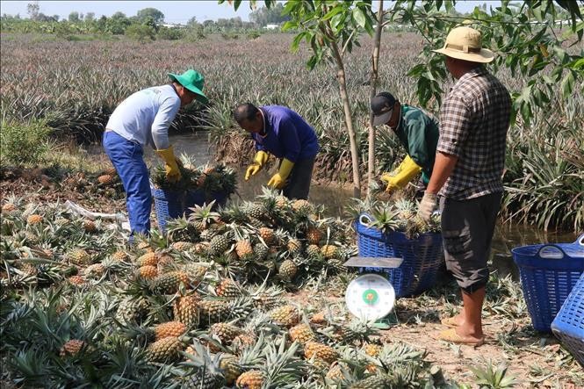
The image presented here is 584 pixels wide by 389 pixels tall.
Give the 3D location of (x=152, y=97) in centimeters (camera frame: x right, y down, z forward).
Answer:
(-122, -85, 623)

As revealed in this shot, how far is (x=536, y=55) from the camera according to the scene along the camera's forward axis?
5.11 meters

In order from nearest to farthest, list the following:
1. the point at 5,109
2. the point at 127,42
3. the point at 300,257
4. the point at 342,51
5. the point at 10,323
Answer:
the point at 10,323
the point at 300,257
the point at 342,51
the point at 5,109
the point at 127,42

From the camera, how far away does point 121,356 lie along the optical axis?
11.2 feet

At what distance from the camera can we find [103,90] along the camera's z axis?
51.5 feet

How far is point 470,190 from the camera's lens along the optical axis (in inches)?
159

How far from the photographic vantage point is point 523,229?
8.45m

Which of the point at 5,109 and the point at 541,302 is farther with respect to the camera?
the point at 5,109

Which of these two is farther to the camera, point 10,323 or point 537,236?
point 537,236

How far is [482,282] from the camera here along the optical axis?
4176mm

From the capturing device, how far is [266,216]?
5551 mm

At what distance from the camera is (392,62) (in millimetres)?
23656

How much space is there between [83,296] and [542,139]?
6024 millimetres

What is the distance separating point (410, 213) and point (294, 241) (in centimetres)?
96

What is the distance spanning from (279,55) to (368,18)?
2856 cm

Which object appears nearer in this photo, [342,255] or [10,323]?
[10,323]

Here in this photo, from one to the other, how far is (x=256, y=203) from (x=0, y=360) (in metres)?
2.54

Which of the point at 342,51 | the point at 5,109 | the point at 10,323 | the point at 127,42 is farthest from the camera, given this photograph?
the point at 127,42

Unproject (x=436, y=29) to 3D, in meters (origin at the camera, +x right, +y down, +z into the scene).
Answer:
(1.31, -1.49, 6.43)

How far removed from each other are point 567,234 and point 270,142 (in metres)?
3.92

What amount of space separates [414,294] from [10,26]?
74.2 meters

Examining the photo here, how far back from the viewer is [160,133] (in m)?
6.09

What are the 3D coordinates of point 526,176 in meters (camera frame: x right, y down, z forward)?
(2.68, -0.20, 8.14)
